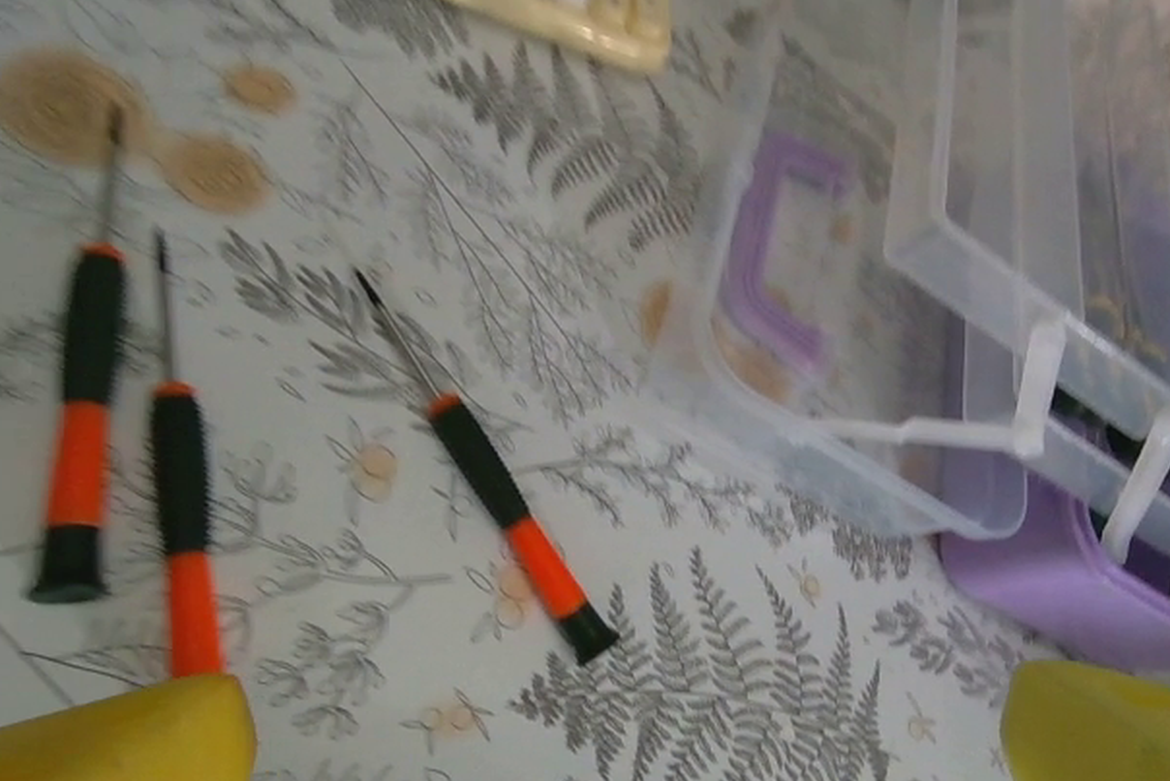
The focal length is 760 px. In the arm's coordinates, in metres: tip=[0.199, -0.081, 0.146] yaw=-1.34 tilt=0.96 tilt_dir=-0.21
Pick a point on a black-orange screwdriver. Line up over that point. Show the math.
Black-orange screwdriver: pixel (454, 423)
Where the gripper would land: (365, 723)
Gap right in the picture ≈ 0.016 m
Gap up in the picture ≈ 0.088 m
Picture right, in the arm's axes = (cos(yaw), sin(yaw)) = (cos(-1.34), sin(-1.34)) = (0.229, -0.973)
Picture up, in the arm's axes = (-sin(yaw), cos(yaw)) = (0.973, 0.229)
Move = gap right × picture right + gap up × picture up = 0.016 × (0.229, -0.973) + 0.088 × (0.973, 0.229) = (0.089, 0.005) m
Goal = tip + move = (0.199, -0.081) + (0.089, 0.005) = (0.288, -0.076) m
Length of the move = √(0.089² + 0.005²) = 0.089 m
Lined up before the move (within 0.02 m)? 0.089 ≥ 0.02, so no
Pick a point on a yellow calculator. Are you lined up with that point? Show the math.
Yellow calculator: pixel (603, 10)
Where the gripper would land: (365, 723)
Gap right in the picture ≈ 0.063 m
Gap up in the picture ≈ 0.280 m
Picture right, in the arm's axes = (cos(yaw), sin(yaw)) = (cos(-1.34), sin(-1.34)) = (0.229, -0.973)
Picture up, in the arm's axes = (-sin(yaw), cos(yaw)) = (0.973, 0.229)
Move = gap right × picture right + gap up × picture up = 0.063 × (0.229, -0.973) + 0.280 × (0.973, 0.229) = (0.287, 0.003) m
Goal = tip + move = (0.199, -0.081) + (0.287, 0.003) = (0.486, -0.078) m
Length of the move = √(0.287² + 0.003²) = 0.287 m
Lined up (within 0.02 m)? 0.287 ≥ 0.02, so no
